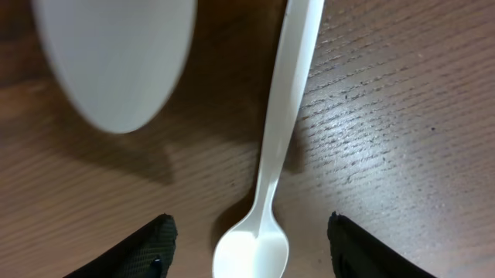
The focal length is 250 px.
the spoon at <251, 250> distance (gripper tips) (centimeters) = 3
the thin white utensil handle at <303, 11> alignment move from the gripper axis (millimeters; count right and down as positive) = [17, -74]
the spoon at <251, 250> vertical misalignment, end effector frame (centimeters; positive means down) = 3
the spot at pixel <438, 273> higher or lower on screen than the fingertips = lower
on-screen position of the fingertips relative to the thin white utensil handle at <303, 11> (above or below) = below
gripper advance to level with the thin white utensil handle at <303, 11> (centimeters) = 1
